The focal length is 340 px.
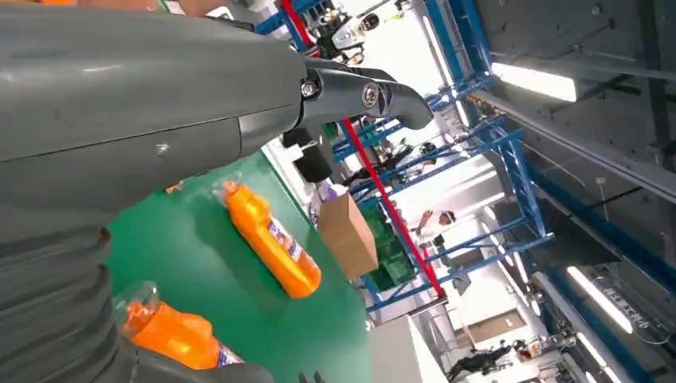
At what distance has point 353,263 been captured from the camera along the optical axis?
1.044 metres
